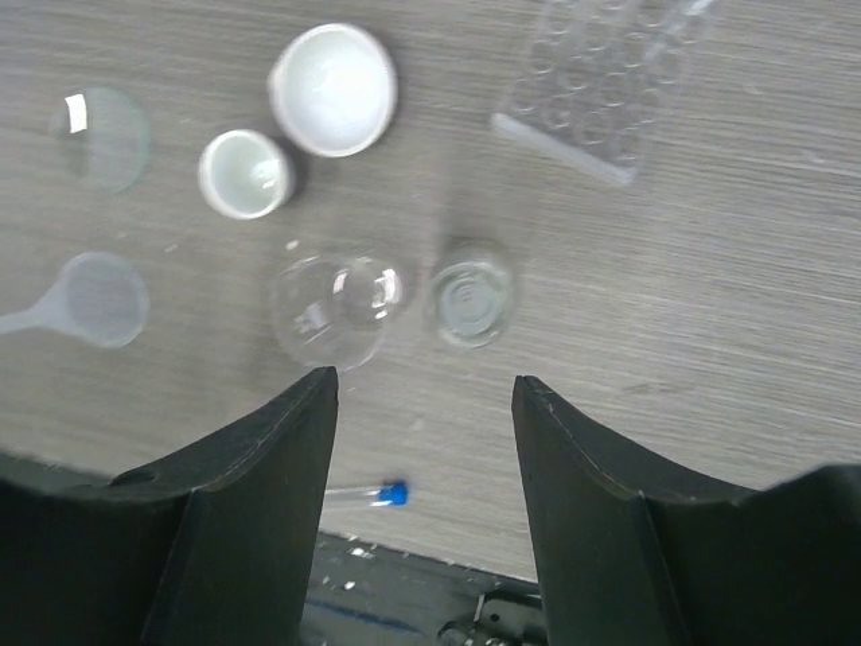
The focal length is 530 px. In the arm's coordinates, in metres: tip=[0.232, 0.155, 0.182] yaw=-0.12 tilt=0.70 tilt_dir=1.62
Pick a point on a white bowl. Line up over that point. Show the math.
White bowl: at (332, 81)
Going straight down, the gripper lands at: (453, 331)
Gap right in the picture ≈ -0.074 m
Gap up in the picture ≈ 0.121 m
Picture right, in the arm's axes = (cos(yaw), sin(yaw)) = (cos(-0.12), sin(-0.12)) = (0.993, -0.120)
Picture up, in the arm's axes = (-sin(yaw), cos(yaw)) = (0.120, 0.993)
Move = gap right × picture right + gap up × picture up = -0.074 × (0.993, -0.120) + 0.121 × (0.120, 0.993) = (-0.059, 0.129) m
Goal = tip + move = (0.232, 0.155) + (-0.059, 0.129) = (0.173, 0.284) m
Length of the move = √((-0.059)² + 0.129²) = 0.142 m
Lined up before moving (within 0.02 m)? 0.142 ≥ 0.02, so no
